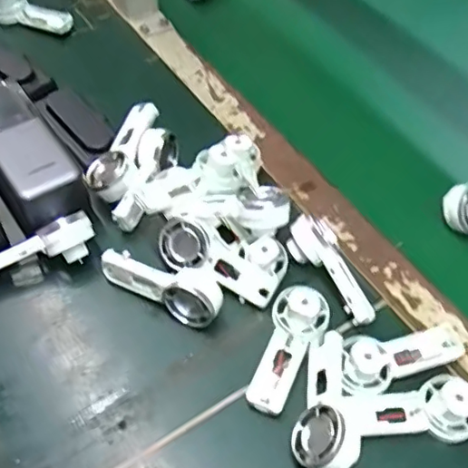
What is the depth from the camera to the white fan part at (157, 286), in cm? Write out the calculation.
Opposite edges: (106, 250), (218, 315)
Physical span across the view ≈ 9.4 cm
Apparent span = √((218 - 106)² + (315 - 250)²) = 129 px
Focal length ≈ 580 px
Depth = focal length · physical span / apparent span = 580 · 9.4 / 129 = 42.3 cm
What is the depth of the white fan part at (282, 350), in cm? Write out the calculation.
Opposite edges: (314, 289), (254, 409)
Physical span across the view ≈ 9.2 cm
Apparent span = √((314 - 254)² + (409 - 289)²) = 134 px
Depth = focal length · physical span / apparent span = 580 · 9.2 / 134 = 39.8 cm
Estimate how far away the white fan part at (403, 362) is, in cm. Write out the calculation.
Opposite edges: (342, 366), (465, 351)
Physical span across the view ≈ 8.5 cm
Apparent span = √((465 - 342)² + (366 - 351)²) = 124 px
Depth = focal length · physical span / apparent span = 580 · 8.5 / 124 = 39.8 cm
